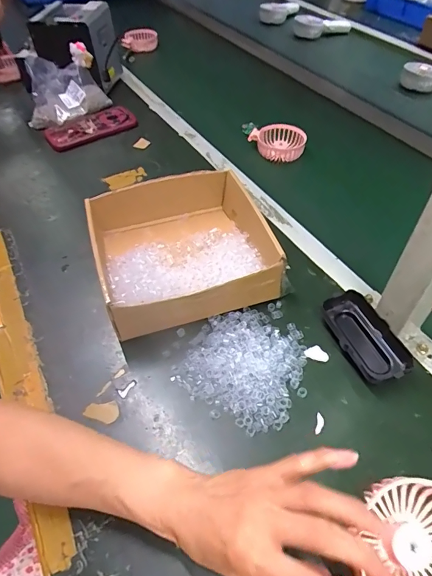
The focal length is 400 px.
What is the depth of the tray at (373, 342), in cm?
44.1
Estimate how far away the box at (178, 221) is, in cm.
51.6
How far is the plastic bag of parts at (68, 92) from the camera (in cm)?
80.6
